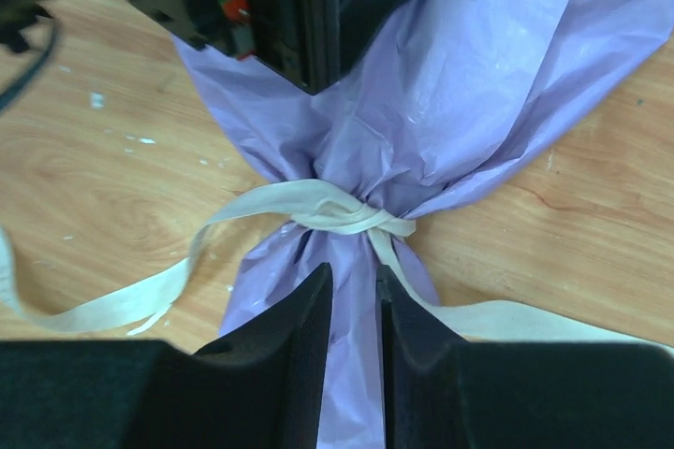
Does the cream ribbon appear on the right-hand side relative to the gripper?

Nope

From where this photo was taken, how far away is the cream ribbon in cm? Just the number.

17.6

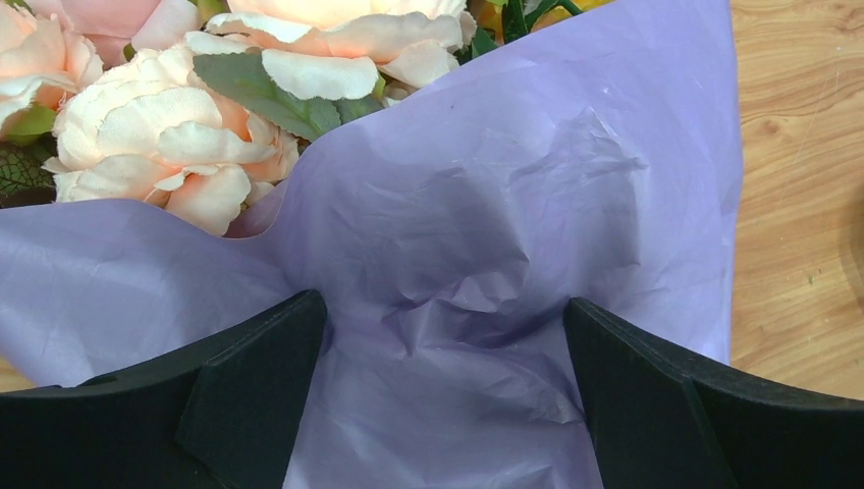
Does the peach bloom @ x=163, y=145 appear on the right-hand side relative to the gripper?

Nope

From where this photo was taken, how far away is the peach bloom @ x=163, y=145 in cm? Just the number.

11.3

